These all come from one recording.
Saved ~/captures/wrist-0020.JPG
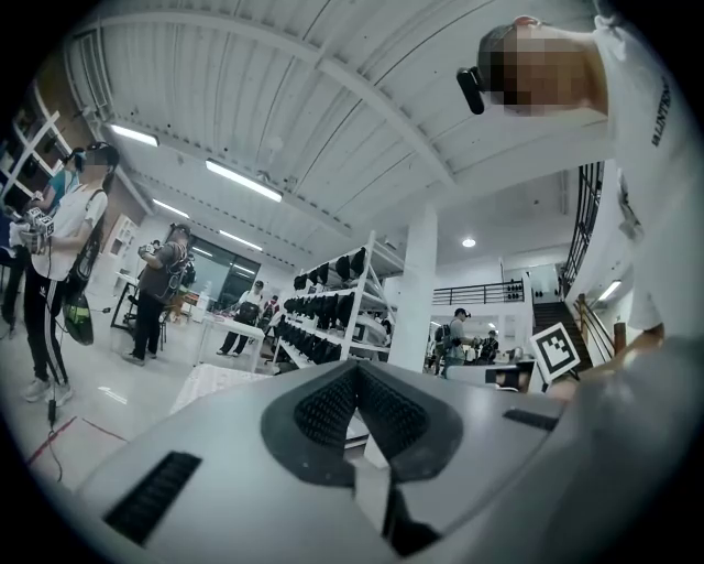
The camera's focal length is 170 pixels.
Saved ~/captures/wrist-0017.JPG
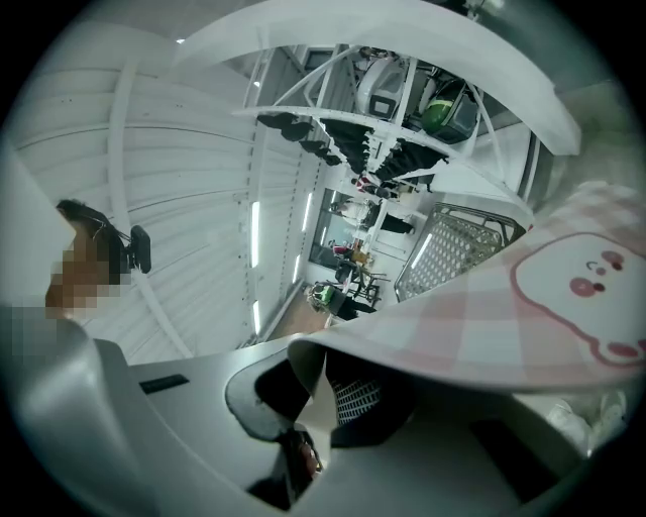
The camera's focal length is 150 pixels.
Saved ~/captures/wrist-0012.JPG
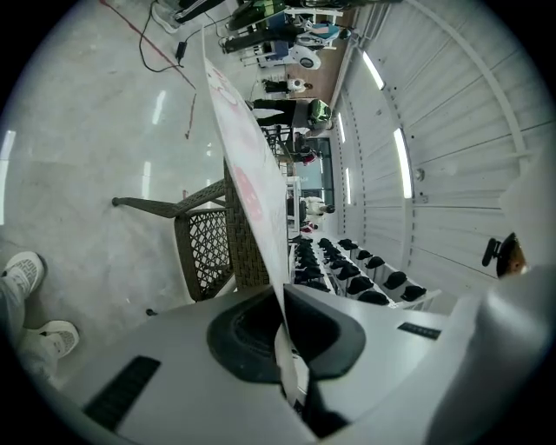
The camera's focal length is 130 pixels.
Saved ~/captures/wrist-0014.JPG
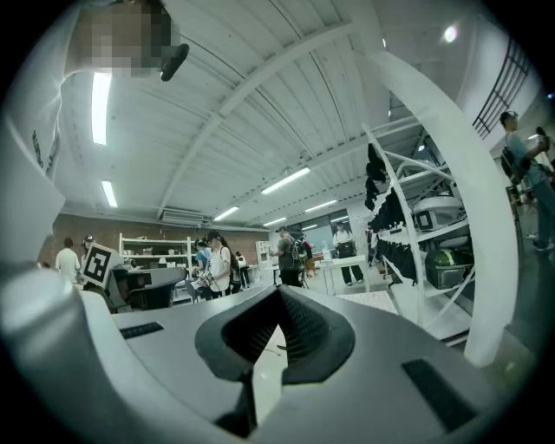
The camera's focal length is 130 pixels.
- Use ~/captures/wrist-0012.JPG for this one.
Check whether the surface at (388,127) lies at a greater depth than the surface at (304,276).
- yes
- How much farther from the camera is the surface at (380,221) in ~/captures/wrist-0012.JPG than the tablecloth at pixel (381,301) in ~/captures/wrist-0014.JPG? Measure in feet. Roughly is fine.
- 7 ft
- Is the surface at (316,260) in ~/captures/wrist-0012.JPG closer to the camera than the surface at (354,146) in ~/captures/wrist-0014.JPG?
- yes
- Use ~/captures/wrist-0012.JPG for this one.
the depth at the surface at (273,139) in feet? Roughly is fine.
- roughly 9 ft
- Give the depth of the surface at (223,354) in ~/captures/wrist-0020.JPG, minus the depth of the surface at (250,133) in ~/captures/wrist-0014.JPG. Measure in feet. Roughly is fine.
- 2 ft
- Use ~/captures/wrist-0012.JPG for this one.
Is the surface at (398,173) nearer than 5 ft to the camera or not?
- no
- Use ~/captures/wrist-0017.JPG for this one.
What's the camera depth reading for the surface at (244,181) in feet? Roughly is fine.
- roughly 7 ft
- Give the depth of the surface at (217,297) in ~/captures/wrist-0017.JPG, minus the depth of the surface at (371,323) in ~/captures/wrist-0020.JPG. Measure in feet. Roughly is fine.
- 3 ft
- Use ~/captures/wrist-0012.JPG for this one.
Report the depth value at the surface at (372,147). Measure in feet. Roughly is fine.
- roughly 9 ft
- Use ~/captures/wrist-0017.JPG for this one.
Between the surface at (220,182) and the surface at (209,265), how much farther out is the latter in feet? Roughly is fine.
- roughly 1 ft
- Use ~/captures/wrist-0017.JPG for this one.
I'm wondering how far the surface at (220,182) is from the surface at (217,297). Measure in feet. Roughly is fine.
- roughly 6 ft
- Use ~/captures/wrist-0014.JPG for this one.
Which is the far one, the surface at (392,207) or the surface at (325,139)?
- the surface at (325,139)
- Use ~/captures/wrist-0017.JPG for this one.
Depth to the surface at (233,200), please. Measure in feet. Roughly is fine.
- roughly 7 ft
